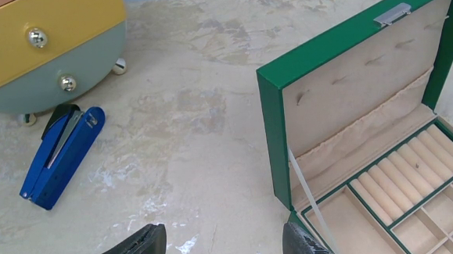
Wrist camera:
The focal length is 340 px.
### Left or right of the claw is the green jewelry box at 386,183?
Right

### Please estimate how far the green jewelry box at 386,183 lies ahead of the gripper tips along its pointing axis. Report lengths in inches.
6.6 inches

